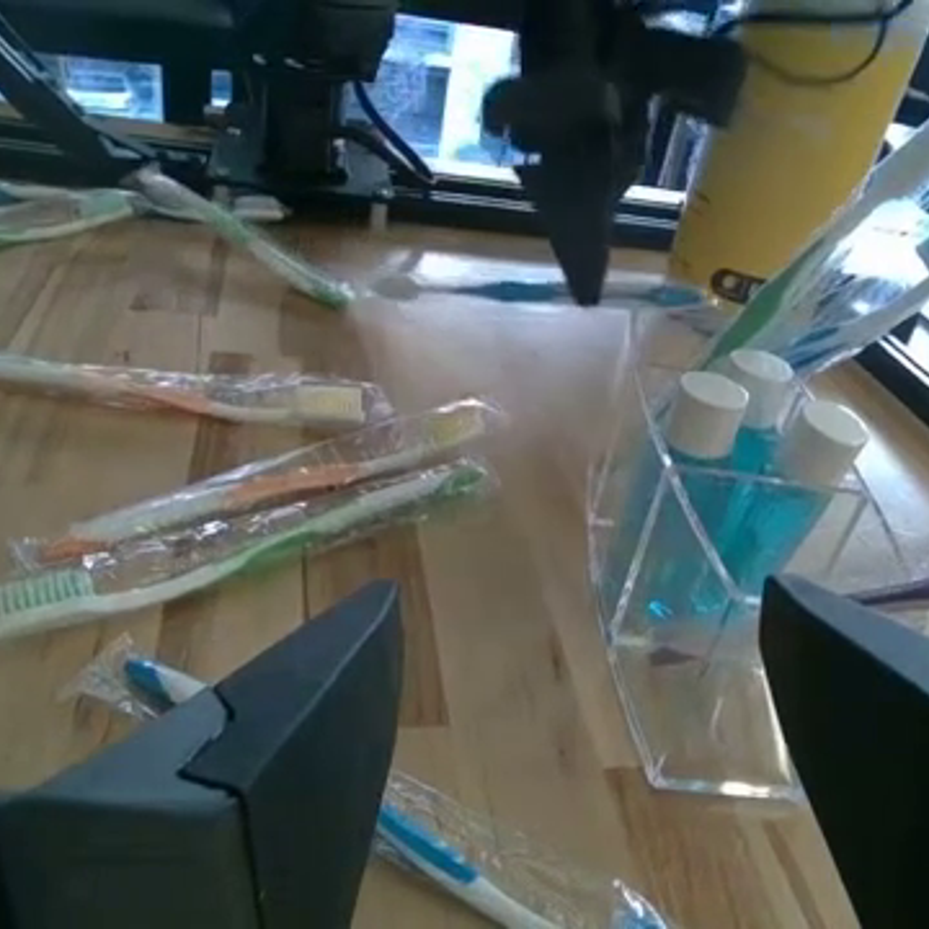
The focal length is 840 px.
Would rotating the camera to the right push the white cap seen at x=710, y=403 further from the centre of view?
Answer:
no
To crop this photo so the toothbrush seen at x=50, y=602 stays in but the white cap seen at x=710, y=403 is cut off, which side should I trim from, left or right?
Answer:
right
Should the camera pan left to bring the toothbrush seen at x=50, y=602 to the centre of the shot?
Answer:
yes
